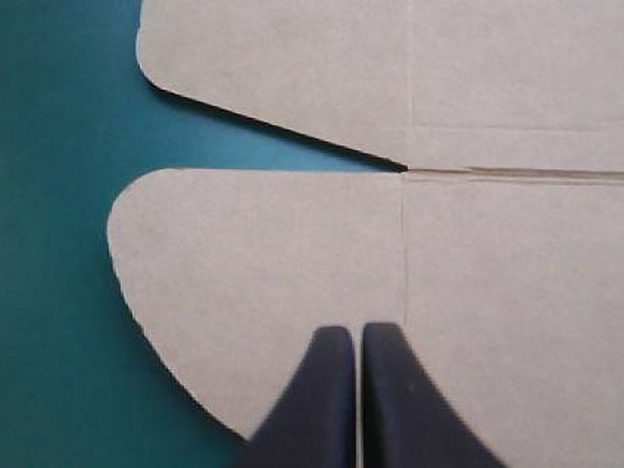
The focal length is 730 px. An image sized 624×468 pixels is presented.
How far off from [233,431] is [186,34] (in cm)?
14.2

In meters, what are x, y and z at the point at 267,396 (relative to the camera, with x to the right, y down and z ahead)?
(-0.013, 0.048, 0.221)

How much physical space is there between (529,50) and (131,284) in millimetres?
158

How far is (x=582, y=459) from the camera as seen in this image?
208mm

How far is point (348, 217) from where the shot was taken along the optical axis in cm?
23.8

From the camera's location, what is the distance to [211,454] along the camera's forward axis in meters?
0.22

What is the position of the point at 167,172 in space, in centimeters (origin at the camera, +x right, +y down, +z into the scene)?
(-4.9, -2.1, 24.8)

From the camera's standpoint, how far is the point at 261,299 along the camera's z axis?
0.23 meters

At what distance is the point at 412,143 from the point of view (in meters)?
0.25

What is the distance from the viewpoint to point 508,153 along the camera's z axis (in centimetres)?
24.1

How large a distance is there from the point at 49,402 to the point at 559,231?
0.542 feet

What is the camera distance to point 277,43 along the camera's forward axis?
0.26 metres

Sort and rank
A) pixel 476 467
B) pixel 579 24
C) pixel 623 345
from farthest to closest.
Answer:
1. pixel 579 24
2. pixel 623 345
3. pixel 476 467

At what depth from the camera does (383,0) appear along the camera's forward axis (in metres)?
0.27

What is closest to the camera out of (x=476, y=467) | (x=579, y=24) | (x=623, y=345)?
(x=476, y=467)

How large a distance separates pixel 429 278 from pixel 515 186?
43mm

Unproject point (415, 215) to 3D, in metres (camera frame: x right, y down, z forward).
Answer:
(0.034, -0.006, 0.237)

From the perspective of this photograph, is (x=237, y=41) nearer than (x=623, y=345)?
No

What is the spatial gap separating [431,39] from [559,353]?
119 millimetres

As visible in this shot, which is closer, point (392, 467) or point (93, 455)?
point (392, 467)

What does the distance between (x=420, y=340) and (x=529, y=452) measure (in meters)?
0.04

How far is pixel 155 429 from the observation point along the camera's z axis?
221 mm
